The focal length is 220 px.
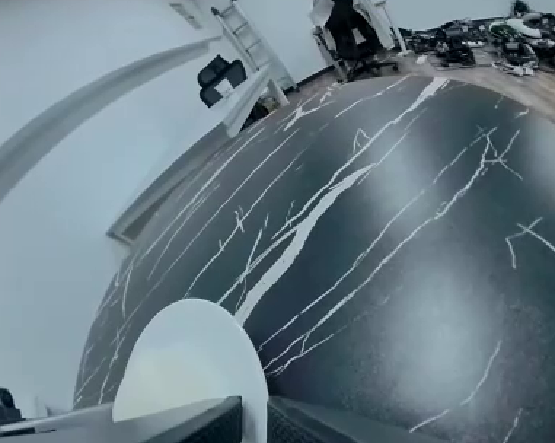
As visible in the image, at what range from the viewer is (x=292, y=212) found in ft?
0.68

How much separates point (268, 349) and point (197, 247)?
18.9cm

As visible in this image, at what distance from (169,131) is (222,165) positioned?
1.70 m

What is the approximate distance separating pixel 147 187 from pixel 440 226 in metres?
0.97

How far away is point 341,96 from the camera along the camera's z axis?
1.140ft

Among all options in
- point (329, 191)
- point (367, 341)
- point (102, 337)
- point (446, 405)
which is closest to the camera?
point (446, 405)

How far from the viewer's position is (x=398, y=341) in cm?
8.8

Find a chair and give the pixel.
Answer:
(350, 18)

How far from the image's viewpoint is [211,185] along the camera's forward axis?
0.40m

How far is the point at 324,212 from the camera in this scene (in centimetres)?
18.3

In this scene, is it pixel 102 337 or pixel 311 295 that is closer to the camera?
pixel 311 295

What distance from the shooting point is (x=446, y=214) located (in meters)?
0.12

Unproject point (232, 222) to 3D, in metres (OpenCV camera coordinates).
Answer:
(-0.053, 0.000, 0.262)

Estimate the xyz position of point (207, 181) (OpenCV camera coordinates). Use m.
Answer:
(-0.139, -0.085, 0.445)

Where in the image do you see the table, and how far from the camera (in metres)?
(430, 230), 0.121 metres

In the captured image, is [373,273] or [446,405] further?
[373,273]

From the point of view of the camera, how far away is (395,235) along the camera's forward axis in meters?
0.13

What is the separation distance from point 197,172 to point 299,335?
52.3cm

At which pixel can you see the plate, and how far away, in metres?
(190, 375), 0.120 metres

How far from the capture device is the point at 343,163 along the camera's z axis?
8.49 inches
